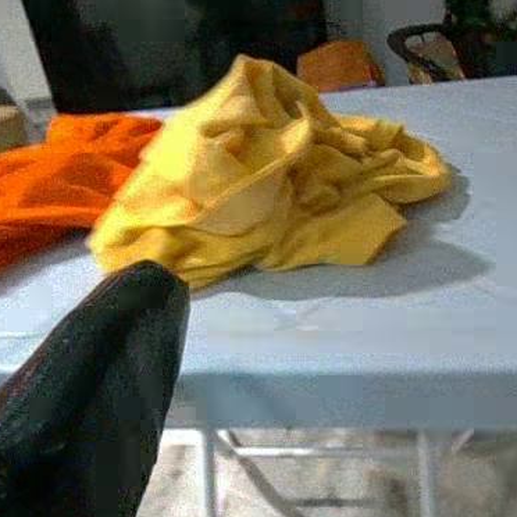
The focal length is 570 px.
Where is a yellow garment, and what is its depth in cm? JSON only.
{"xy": [257, 178], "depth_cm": 32.8}
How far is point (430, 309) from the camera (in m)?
0.331
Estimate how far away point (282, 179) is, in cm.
34.2
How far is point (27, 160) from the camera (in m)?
0.470
